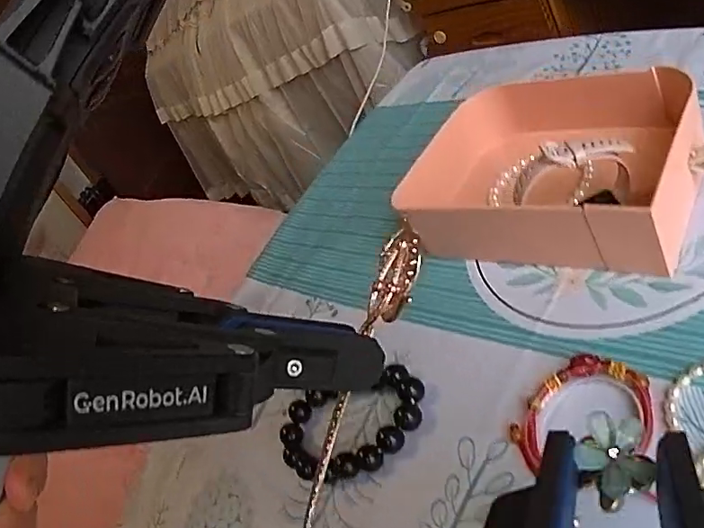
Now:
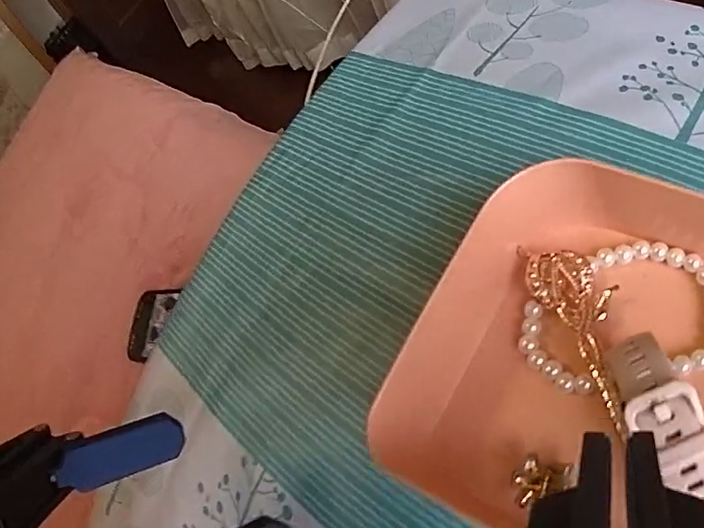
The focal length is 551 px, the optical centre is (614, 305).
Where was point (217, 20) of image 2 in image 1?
[241, 171]
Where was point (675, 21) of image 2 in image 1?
[564, 45]
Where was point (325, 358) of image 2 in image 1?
[367, 232]
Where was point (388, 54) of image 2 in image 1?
[399, 103]
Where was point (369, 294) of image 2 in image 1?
hidden
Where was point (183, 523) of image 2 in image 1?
hidden
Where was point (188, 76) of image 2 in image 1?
hidden
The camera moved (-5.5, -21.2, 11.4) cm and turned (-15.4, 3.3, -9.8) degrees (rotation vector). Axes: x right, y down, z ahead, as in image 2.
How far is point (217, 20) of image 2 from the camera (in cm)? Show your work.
Same point in image 1: (241, 171)
Lens distortion: too large to triangulate
Estimated depth ≈ 117.3 cm
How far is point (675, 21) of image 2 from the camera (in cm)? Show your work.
Same point in image 1: (564, 45)
Lens distortion: too large to triangulate
Estimated depth ≈ 28.7 cm
